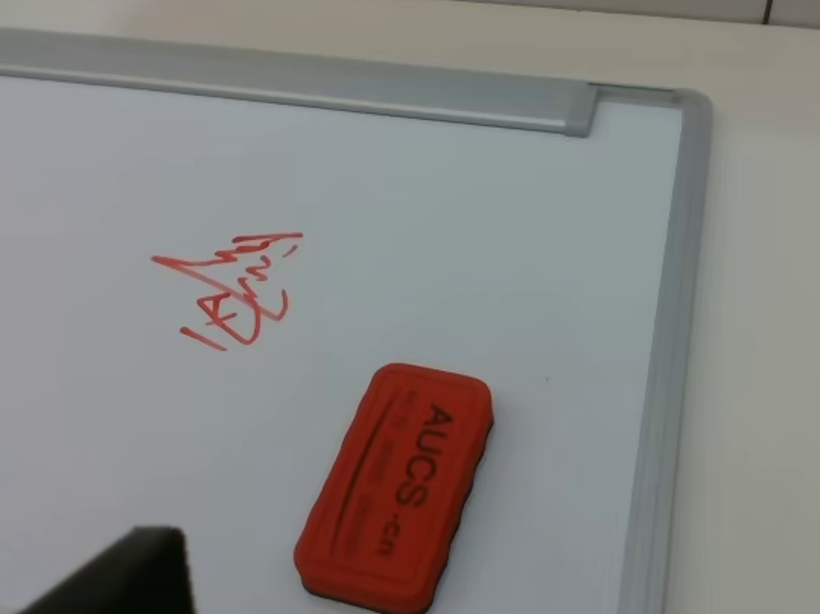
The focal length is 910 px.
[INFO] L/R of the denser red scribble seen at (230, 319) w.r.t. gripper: left
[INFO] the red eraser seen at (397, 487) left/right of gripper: left
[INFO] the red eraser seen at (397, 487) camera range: 389 millimetres
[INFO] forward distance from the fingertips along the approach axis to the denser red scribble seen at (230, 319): 351 millimetres
